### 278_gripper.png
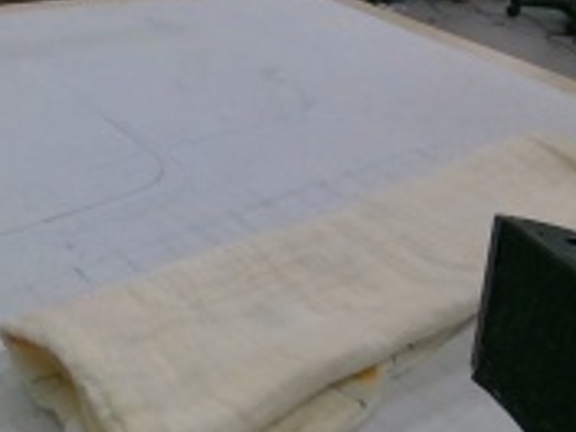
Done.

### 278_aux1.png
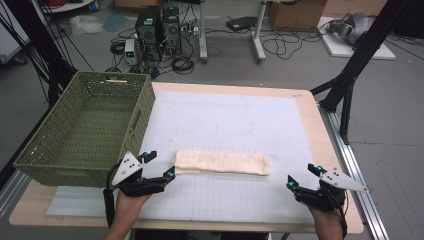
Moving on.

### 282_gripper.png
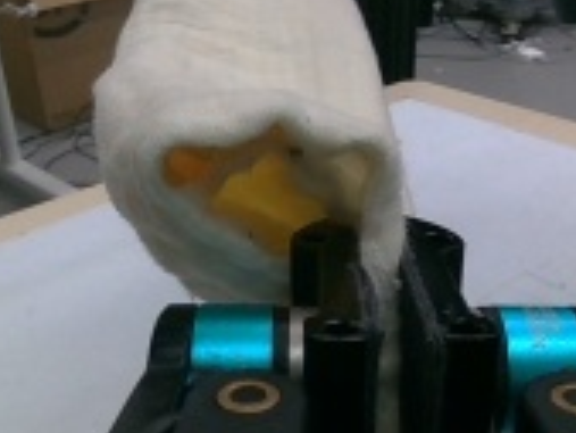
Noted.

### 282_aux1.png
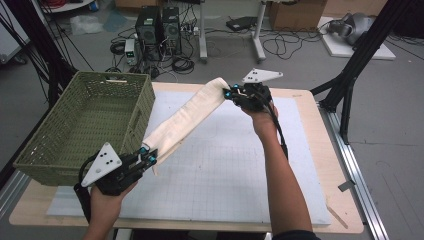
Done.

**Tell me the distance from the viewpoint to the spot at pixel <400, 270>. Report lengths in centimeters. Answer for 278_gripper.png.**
26.8 cm

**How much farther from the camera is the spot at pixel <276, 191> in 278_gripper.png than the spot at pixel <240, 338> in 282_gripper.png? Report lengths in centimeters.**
24.7 cm

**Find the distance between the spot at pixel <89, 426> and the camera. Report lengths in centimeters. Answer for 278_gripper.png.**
16.7 cm

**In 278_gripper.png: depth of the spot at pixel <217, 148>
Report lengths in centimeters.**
35.3 cm

